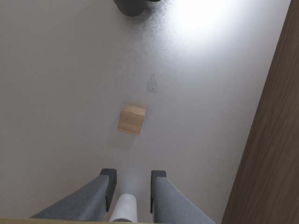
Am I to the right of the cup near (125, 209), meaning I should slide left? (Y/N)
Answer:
Y
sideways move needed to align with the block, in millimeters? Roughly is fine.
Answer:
left by 39 mm
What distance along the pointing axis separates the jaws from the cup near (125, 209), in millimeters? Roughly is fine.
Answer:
264 mm
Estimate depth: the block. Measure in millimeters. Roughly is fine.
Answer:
400 mm
